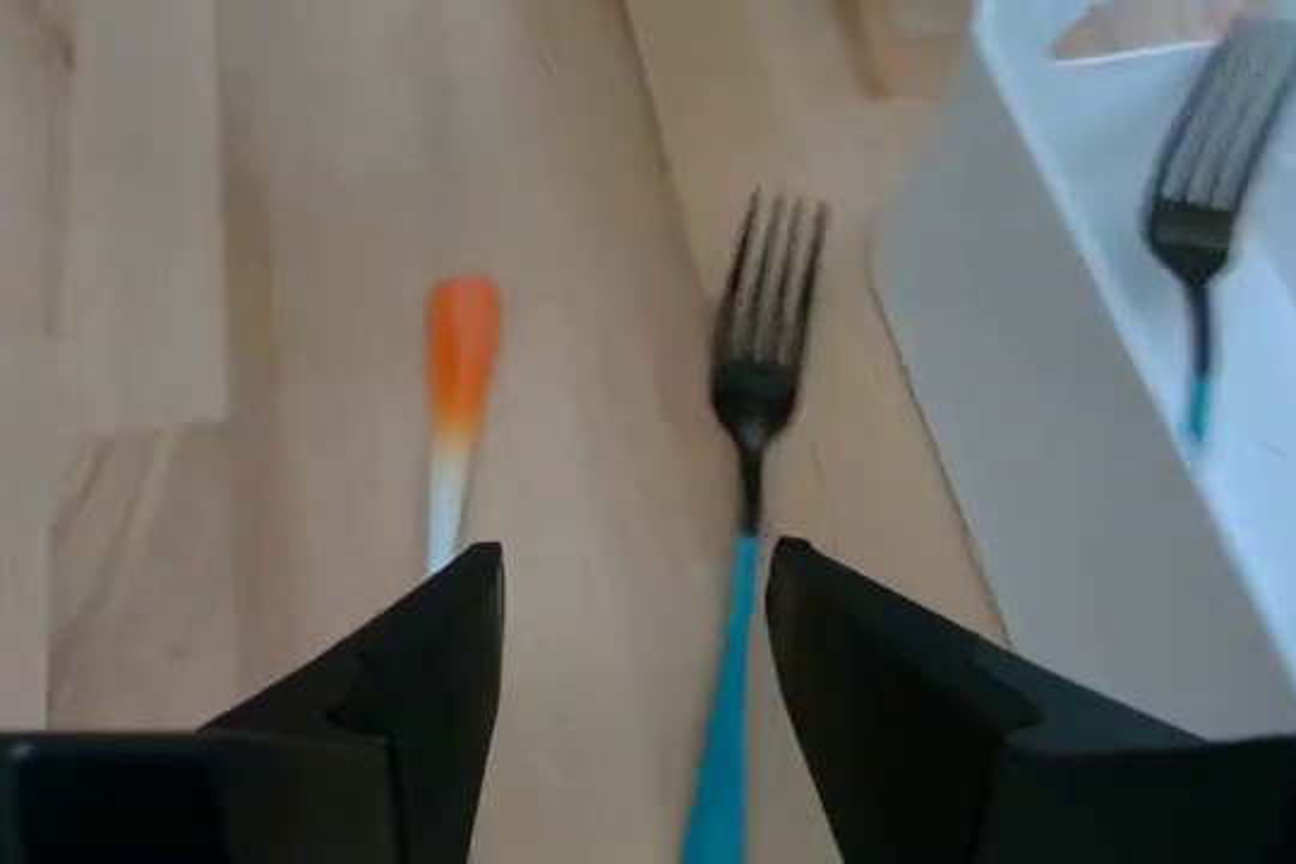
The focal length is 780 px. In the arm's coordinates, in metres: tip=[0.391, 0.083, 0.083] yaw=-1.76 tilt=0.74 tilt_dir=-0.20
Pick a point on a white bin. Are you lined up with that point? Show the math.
White bin: pixel (1160, 560)
Where the gripper would land if lowered straight down: (607, 646)
Error right in the picture ≈ 0.099 m
Error up in the picture ≈ 0.009 m
Picture right, in the arm's axes = (cos(yaw), sin(yaw)) = (cos(-1.76), sin(-1.76)) = (-0.188, -0.982)
Picture up, in the arm's axes = (-sin(yaw), cos(yaw)) = (0.982, -0.188)
Move = error right · picture right + error up · picture up = 0.099 · (-0.188, -0.982) + 0.009 · (0.982, -0.188) = (-0.010, -0.099) m
Goal = tip + move = (0.391, 0.083) + (-0.010, -0.099) = (0.381, -0.016) m
Distance to move = √((-0.010)² + (-0.099)²) = 0.100 m
Lined up (within 0.02 m)? 0.100 ≥ 0.02, so no
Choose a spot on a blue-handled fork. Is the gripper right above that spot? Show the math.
Blue-handled fork: pixel (776, 267)
Where the gripper would land if lowered straight down: (607, 646)
Error right in the picture ≈ 0.052 m
Error up in the picture ≈ 0.111 m
Picture right, in the arm's axes = (cos(yaw), sin(yaw)) = (cos(-1.76), sin(-1.76)) = (-0.188, -0.982)
Picture up, in the arm's axes = (-sin(yaw), cos(yaw)) = (0.982, -0.188)
Move = error right · picture right + error up · picture up = 0.052 · (-0.188, -0.982) + 0.111 · (0.982, -0.188) = (0.099, -0.072) m
Goal = tip + move = (0.391, 0.083) + (0.099, -0.072) = (0.490, 0.011) m
Distance to move = √(0.099² + (-0.072)²) = 0.122 m
Lined up (within 0.02 m)? 0.122 ≥ 0.02, so no
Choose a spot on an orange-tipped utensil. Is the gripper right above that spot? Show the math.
Orange-tipped utensil: pixel (466, 298)
Where the gripper would land if lowered straight down: (607, 646)
Error right in the picture ≈ -0.040 m
Error up in the picture ≈ 0.095 m
Picture right, in the arm's axes = (cos(yaw), sin(yaw)) = (cos(-1.76), sin(-1.76)) = (-0.188, -0.982)
Picture up, in the arm's axes = (-sin(yaw), cos(yaw)) = (0.982, -0.188)
Move = error right · picture right + error up · picture up = -0.040 · (-0.188, -0.982) + 0.095 · (0.982, -0.188) = (0.101, 0.021) m
Goal = tip + move = (0.391, 0.083) + (0.101, 0.021) = (0.492, 0.104) m
Distance to move = √(0.101² + 0.021²) = 0.103 m
Lined up (within 0.02 m)? 0.103 ≥ 0.02, so no
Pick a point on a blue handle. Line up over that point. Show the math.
Blue handle: pixel (716, 819)
Where the gripper would land if lowered straight down: (607, 646)
Error right in the picture ≈ 0.025 m
Error up in the picture ≈ -0.040 m
Picture right, in the arm's axes = (cos(yaw), sin(yaw)) = (cos(-1.76), sin(-1.76)) = (-0.188, -0.982)
Picture up, in the arm's axes = (-sin(yaw), cos(yaw)) = (0.982, -0.188)
Move = error right · picture right + error up · picture up = 0.025 · (-0.188, -0.982) + (-0.040) · (0.982, -0.188) = (-0.044, -0.017) m
Goal = tip + move = (0.391, 0.083) + (-0.044, -0.017) = (0.347, 0.066) m
Distance to move = √((-0.044)² + (-0.017)²) = 0.047 m
Lined up already (within 0.02 m)? 0.047 ≥ 0.02, so no
